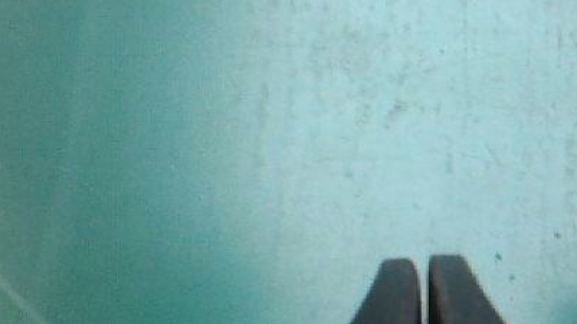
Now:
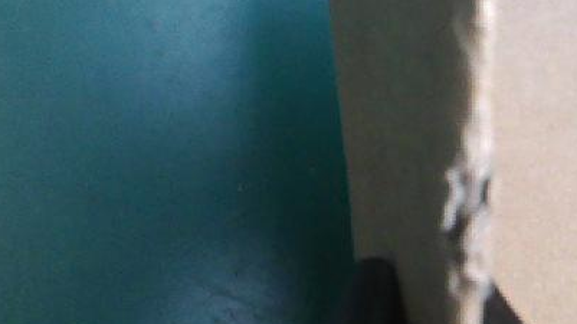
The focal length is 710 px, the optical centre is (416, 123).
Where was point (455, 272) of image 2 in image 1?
moved
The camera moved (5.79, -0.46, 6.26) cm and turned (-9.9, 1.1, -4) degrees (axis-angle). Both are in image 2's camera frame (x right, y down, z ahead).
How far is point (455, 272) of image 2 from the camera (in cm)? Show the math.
Match in image 1: it moved, so can't triangulate
Estimated depth ≈ 8.5 cm
